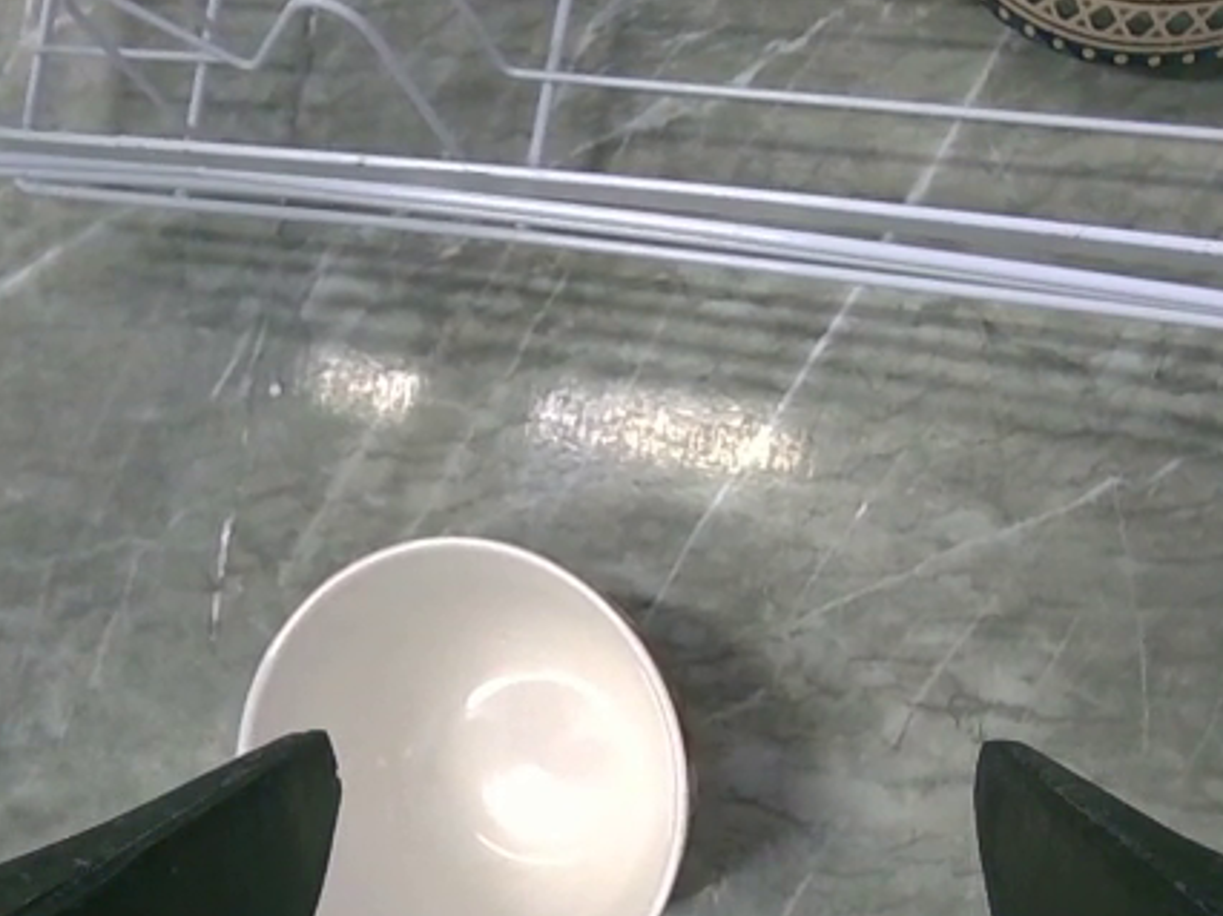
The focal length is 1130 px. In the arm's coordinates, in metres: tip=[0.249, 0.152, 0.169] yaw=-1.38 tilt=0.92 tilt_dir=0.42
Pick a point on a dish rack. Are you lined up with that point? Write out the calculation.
Dish rack: at (670, 101)
Where the gripper would land, going straight down: (843, 703)
Error right in the picture: about -0.048 m
Error up in the picture: about 0.167 m
Picture right, in the arm's axes = (cos(yaw), sin(yaw)) = (cos(-1.38), sin(-1.38)) = (0.190, -0.982)
Picture up, in the arm's axes = (-sin(yaw), cos(yaw)) = (0.982, 0.190)
Move = error right * picture right + error up * picture up = -0.048 * (0.190, -0.982) + 0.167 * (0.982, 0.190) = (0.155, 0.079) m
New position = tip + move = (0.249, 0.152) + (0.155, 0.079) = (0.404, 0.231) m
Distance to move = sqrt(0.155^2 + 0.079^2) = 0.174 m
Lined up (within 0.02 m)? 0.174 >= 0.02, so no
